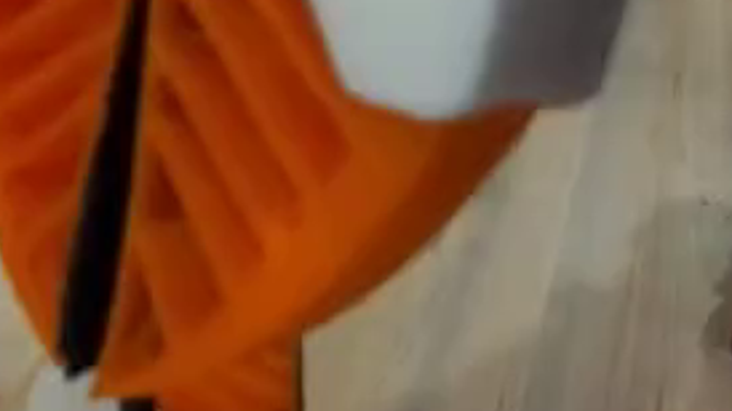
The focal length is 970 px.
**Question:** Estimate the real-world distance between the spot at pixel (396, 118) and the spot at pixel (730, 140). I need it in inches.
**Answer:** about 22 inches

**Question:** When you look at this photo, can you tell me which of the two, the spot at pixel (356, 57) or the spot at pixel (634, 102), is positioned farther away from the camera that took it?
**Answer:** the spot at pixel (634, 102)

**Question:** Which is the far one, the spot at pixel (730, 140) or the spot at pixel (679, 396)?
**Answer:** the spot at pixel (730, 140)

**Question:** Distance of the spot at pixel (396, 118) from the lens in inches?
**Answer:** about 4 inches

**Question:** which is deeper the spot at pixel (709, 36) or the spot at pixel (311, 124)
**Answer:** the spot at pixel (709, 36)

